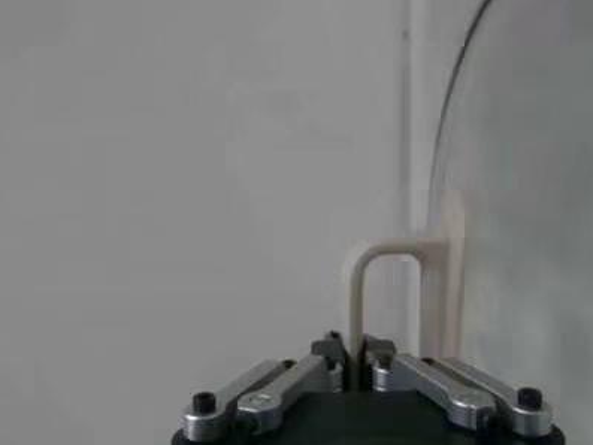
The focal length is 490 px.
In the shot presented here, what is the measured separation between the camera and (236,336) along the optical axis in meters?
0.587

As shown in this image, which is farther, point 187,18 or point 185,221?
point 185,221

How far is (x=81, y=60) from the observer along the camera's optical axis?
501mm

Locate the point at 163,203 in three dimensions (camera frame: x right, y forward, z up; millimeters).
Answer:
(-143, 541, 20)

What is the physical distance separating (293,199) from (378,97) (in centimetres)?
14.5

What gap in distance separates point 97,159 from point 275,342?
0.941 ft

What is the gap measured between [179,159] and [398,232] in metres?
0.258

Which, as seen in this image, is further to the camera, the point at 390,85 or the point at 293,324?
the point at 293,324

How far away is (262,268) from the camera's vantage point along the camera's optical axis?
568 millimetres

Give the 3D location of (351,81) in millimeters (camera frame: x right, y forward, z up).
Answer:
(60, 526, 151)

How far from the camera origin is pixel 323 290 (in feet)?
1.906

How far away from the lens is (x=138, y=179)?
0.533 m

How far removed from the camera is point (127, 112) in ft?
1.693

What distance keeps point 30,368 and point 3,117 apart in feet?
0.924

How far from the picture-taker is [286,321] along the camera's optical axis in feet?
1.926

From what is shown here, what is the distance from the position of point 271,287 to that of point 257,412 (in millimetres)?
423

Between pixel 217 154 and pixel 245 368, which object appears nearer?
pixel 217 154

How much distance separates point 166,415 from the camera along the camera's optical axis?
605mm

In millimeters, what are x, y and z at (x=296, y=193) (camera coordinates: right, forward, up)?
(1, 550, 32)

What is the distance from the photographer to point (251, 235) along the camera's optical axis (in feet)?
1.829

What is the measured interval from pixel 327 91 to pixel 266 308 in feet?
0.840
